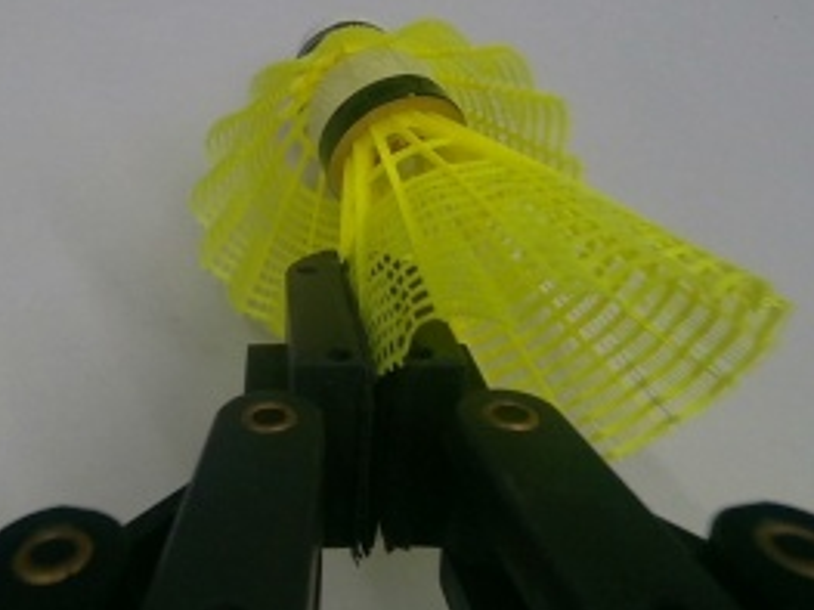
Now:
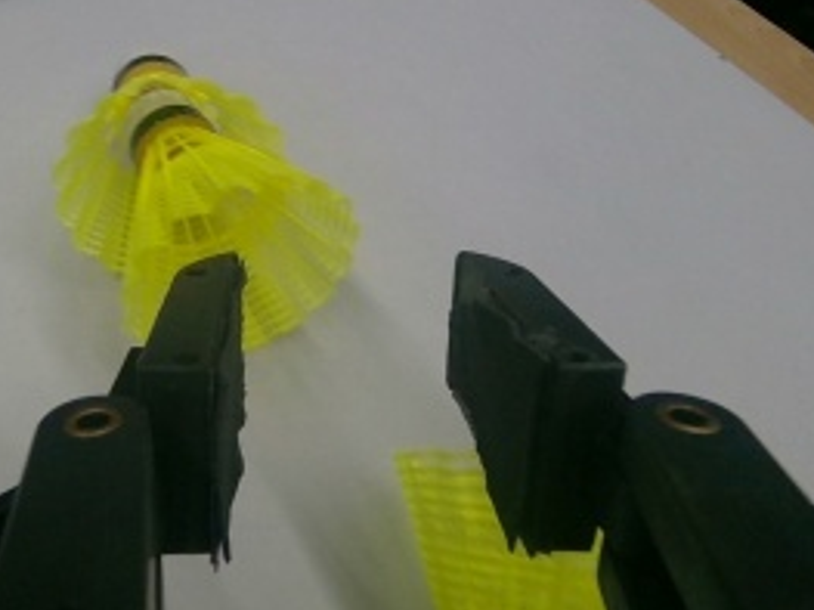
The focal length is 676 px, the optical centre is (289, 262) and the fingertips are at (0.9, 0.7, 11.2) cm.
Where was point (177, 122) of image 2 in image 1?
[410, 106]
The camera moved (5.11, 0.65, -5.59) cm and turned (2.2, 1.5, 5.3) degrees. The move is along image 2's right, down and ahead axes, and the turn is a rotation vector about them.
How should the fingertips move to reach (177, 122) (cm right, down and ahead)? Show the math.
Match in image 1: (410, 106)
Lens distortion: small
Without the rotation = (410, 106) rotated by (-2.2, -1.5, -5.3) degrees = (377, 124)
Disparity in x = 377 - 177 = 200 px
Pixels from centre = 377 - 289 = 88 px
Depth = (focal length * move right - pixels from centre * move ahead) / disparity = (676 * 5.11 - 88 * (-5.59)) / 200 = (3454.36 - (-491.92)) / 200 = 3946.28 / 200 = 19.7 cm
Right of the camera = (x - centre x) * depth / focal length = (177 - 289) * 19.7 / 676 = -3.3 cm
Down from the camera = (y - centre y) * depth / focal length = (122 - 262) * 19.7 / 676 = -4.1 cm
Offset = (right, down, depth) - fingertips = (-3.3, -4.1, 19.7) - (0.9, 0.7, 11.2) = (-4.2, -4.8, 8.5) cm
Between the fingers? no
